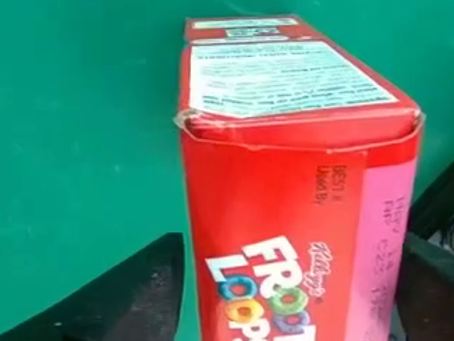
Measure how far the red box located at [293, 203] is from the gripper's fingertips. about 34 mm
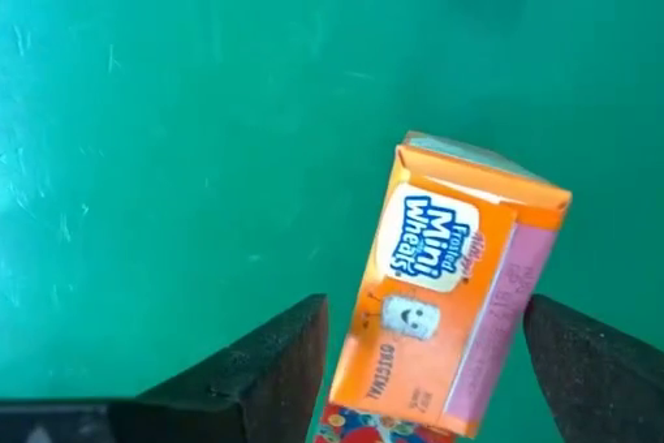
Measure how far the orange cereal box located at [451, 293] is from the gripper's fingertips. about 12 mm
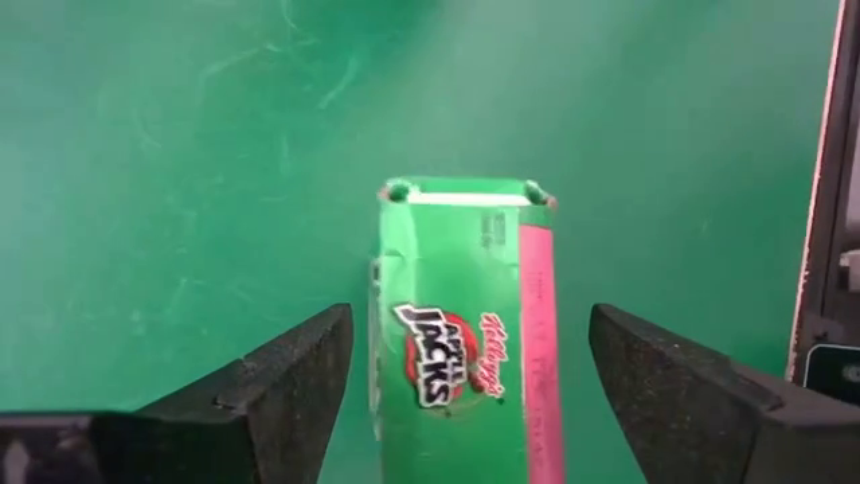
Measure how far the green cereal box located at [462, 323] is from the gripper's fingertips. about 20 mm
